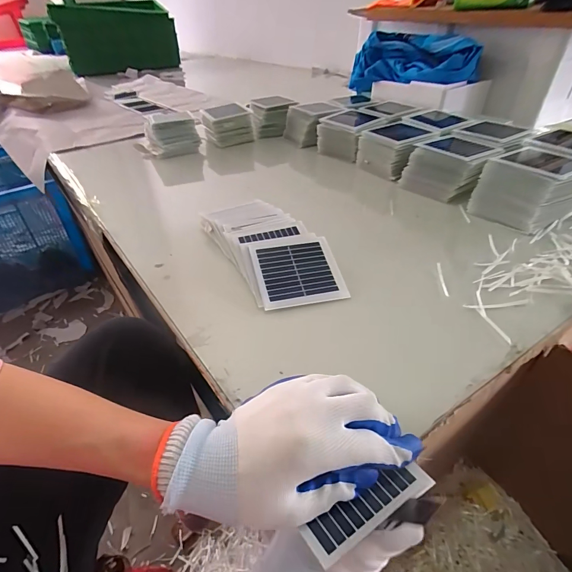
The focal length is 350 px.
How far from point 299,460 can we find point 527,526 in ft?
3.201

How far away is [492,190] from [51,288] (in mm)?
1820

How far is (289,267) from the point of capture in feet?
1.344

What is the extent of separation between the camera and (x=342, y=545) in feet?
0.643

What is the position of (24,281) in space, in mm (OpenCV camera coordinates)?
(-1225, -15, 1597)

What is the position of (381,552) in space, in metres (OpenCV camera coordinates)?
(0.069, 0.195, 0.242)

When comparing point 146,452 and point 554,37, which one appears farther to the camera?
point 554,37

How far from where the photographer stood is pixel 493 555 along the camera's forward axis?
0.772 m

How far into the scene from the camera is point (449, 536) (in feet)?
2.623

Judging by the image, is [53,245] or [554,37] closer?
[554,37]

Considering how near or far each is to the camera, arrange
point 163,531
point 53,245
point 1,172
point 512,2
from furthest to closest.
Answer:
point 1,172
point 53,245
point 163,531
point 512,2

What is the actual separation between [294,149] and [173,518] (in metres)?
1.011

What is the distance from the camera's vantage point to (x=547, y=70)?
764 mm

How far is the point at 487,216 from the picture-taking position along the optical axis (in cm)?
53.6

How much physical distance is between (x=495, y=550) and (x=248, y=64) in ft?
7.927

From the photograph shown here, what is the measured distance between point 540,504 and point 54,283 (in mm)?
1984

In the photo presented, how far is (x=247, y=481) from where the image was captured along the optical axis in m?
0.189

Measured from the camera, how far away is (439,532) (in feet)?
2.642

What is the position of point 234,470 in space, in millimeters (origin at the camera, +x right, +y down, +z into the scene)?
(-31, 108, 195)

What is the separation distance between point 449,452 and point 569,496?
0.248 metres

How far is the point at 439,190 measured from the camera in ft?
1.902

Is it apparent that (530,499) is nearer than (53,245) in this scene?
Yes

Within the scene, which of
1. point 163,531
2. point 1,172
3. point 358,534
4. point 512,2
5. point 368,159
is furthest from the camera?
point 1,172
